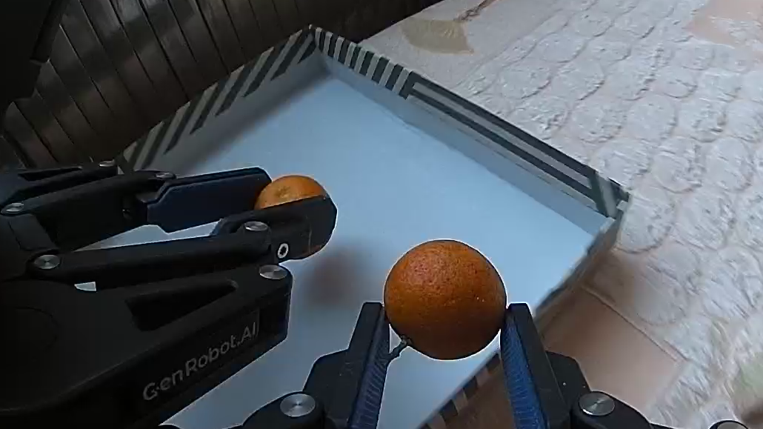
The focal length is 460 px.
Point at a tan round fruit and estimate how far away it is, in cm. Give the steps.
Pixel: (442, 293)
Endpoints: (403, 256), (488, 341)
Span in pixels = √((488 - 403)² + (341 - 256)²) = 120 px
Physical span ≈ 3.1 cm
Depth = focal length · physical span / span in pixels = 460 · 3.1 / 120 = 11.9 cm
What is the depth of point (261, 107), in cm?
27.9
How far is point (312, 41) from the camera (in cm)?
28.1
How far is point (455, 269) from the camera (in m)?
0.12
